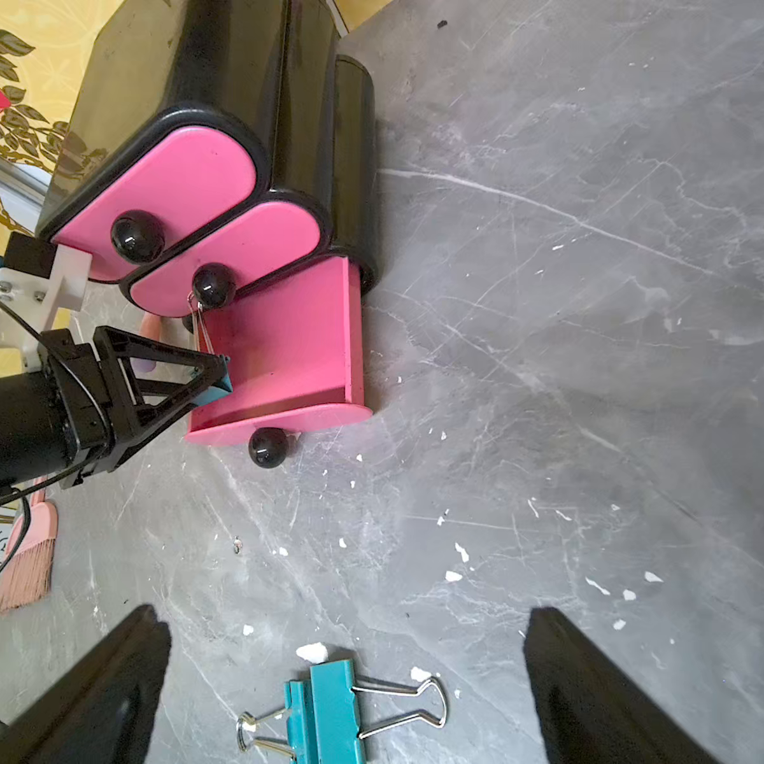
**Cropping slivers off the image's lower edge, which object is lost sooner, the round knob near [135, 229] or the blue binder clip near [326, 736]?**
the blue binder clip

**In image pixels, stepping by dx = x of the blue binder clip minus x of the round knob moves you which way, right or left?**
right

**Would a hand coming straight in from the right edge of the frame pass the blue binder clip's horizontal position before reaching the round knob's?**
yes

